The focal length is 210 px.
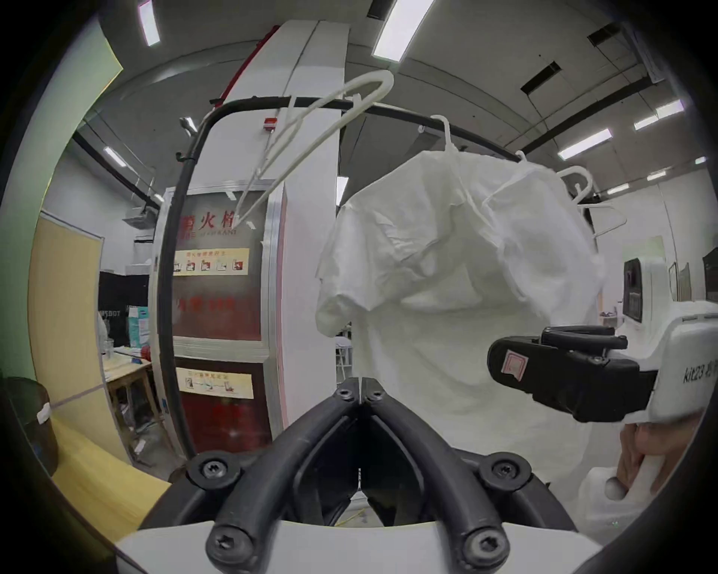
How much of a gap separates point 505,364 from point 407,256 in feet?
0.660

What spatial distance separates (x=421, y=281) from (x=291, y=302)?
36.48 inches

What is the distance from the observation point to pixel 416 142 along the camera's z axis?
368.6 cm

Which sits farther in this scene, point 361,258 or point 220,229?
point 220,229

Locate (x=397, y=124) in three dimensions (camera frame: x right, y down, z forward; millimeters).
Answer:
(722, -3115, 3243)

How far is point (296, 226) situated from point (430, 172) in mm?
986

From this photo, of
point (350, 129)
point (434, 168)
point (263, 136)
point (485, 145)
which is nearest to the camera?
point (434, 168)

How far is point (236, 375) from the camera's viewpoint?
2.608 ft

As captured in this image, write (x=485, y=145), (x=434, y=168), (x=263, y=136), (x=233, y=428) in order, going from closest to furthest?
1. (x=434, y=168)
2. (x=485, y=145)
3. (x=233, y=428)
4. (x=263, y=136)

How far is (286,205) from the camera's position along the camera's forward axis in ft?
3.516

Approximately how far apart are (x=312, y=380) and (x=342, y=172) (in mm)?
4959

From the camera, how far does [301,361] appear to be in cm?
108.3

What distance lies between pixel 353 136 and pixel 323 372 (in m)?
4.302

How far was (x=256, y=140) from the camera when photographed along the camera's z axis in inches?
43.74

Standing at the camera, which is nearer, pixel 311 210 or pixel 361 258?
pixel 361 258

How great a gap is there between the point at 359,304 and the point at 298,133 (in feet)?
4.813

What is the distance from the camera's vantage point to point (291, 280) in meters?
1.109

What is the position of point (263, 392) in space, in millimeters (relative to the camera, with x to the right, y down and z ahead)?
(-427, 468, 818)

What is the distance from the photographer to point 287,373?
3.453ft

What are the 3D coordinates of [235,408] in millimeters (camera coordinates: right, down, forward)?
(-577, 559, 776)

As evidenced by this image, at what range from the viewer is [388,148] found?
3.916 metres

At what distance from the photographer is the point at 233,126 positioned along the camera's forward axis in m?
1.079

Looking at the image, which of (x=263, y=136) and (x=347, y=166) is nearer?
(x=263, y=136)
